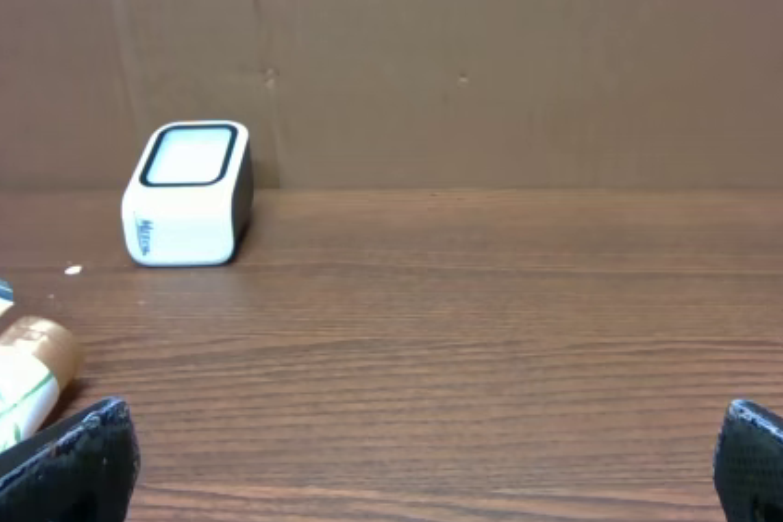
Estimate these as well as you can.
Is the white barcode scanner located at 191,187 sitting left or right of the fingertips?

left

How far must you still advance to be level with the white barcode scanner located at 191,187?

383 millimetres

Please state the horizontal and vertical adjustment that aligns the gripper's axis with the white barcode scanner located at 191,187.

left by 192 millimetres, down by 115 millimetres

